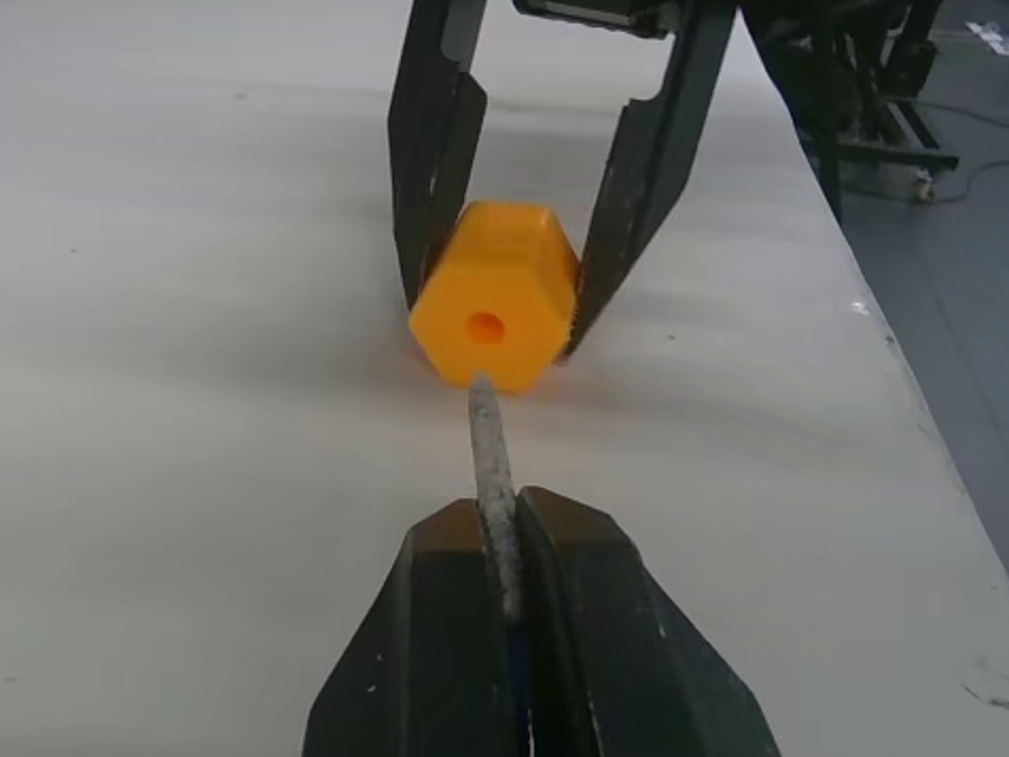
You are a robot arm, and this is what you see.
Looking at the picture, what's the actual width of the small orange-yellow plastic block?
about 1.1 inches
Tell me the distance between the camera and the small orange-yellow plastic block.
about 6.3 inches
